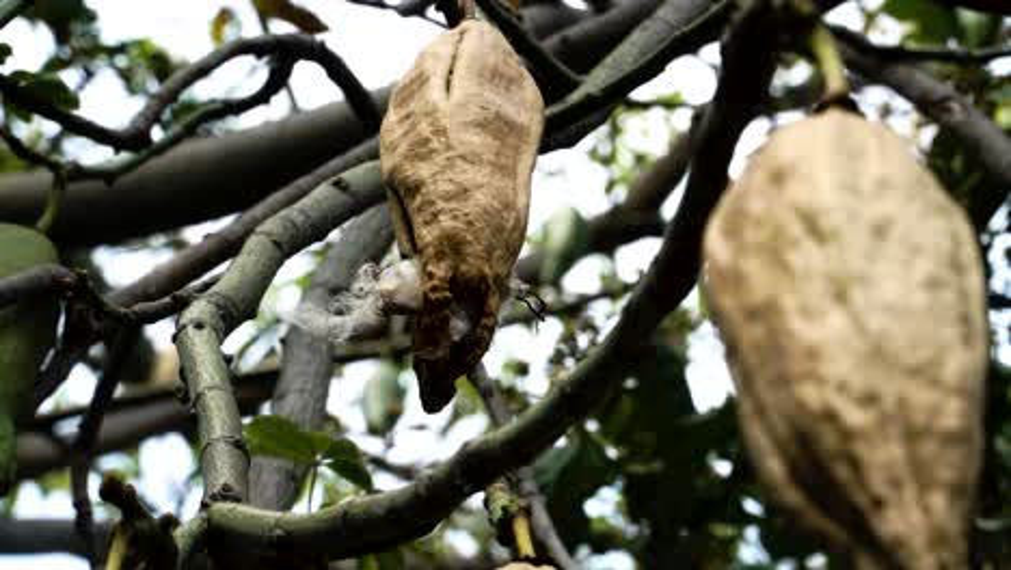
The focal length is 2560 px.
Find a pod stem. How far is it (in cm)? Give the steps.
Pixel: (828, 63)
Edges: (817, 22), (839, 98)
Span in the image = √((839 − 817)² + (98 − 22)²) = 79 px
Actual span ≈ 2.4 cm
Distance from the camera = focal length × actual span / span in the image = 2560 × 2.4 / 79 = 77.8 cm
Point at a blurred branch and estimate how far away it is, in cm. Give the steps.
Pixel: (314, 355)
Edges: (262, 506), (372, 208)
Span in the image = √((372 − 262)² + (506 − 208)²) = 318 px
Actual span ≈ 17.0 cm
Distance from the camera = focal length × actual span / span in the image = 2560 × 17.0 / 318 = 136.9 cm
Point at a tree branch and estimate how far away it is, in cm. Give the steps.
Pixel: (240, 305)
Edges: (206, 499), (357, 167)
Span in the image = √((357 − 206)² + (499 − 167)²) = 365 px
Actual span ≈ 15.6 cm
Distance from the camera = focal length × actual span / span in the image = 2560 × 15.6 / 365 = 109.4 cm
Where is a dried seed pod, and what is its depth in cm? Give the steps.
Pixel: (459, 188)
Edges: (437, 409), (472, 20)
Span in the image = √((472 − 437)² + (409 − 20)²) = 391 px
Actual span ≈ 13.4 cm
Distance from the camera = focal length × actual span / span in the image = 2560 × 13.4 / 391 = 87.7 cm
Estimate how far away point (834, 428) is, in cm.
70.5
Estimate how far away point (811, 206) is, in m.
0.729
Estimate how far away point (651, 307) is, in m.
0.789
